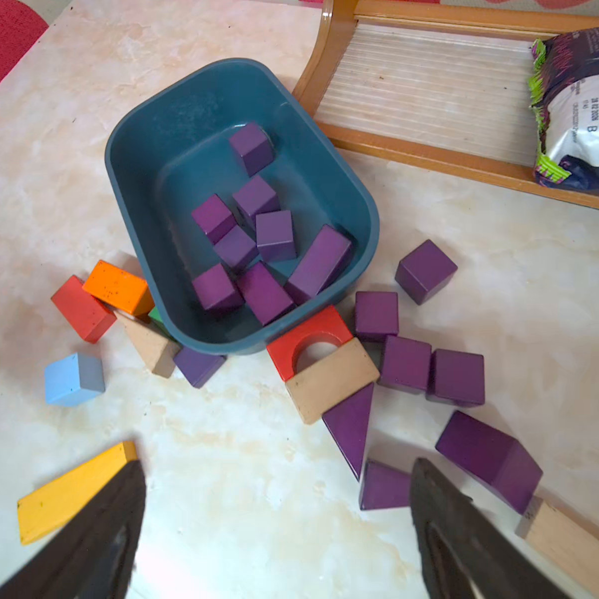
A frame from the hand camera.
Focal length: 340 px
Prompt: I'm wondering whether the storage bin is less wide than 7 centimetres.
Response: no

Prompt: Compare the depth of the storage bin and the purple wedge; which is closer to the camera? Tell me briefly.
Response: Looks like the purple wedge.

